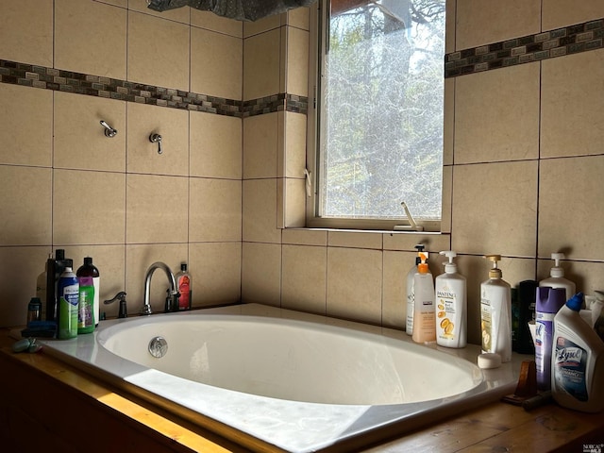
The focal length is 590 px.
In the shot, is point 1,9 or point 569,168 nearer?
point 569,168

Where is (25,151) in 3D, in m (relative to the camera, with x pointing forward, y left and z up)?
(2.23, 1.04, 0.28)

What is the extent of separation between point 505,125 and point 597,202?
1.28 ft

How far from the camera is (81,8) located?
236 centimetres

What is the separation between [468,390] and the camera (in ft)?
4.92

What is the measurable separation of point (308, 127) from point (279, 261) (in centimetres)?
65

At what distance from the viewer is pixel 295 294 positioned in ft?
8.75

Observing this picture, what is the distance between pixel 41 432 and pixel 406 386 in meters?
1.11

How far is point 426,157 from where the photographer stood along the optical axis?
2.31 m

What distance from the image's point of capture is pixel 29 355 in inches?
73.2

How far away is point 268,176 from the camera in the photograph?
2.80 m

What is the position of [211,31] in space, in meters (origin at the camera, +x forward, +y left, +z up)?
(2.80, 0.43, 0.92)

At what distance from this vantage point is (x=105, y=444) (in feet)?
4.63

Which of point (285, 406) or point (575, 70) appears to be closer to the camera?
point (285, 406)

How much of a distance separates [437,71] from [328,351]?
3.74 feet

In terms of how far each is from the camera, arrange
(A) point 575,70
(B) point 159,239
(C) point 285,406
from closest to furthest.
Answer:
1. (C) point 285,406
2. (A) point 575,70
3. (B) point 159,239

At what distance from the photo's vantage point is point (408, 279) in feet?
6.97

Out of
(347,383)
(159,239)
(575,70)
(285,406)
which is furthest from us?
(159,239)

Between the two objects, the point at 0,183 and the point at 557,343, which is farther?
the point at 0,183

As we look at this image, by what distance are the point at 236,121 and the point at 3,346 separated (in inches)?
58.5

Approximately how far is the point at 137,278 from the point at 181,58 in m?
1.01

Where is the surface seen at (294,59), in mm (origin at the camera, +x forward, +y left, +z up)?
(2742, 33, 773)

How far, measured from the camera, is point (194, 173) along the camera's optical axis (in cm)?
275
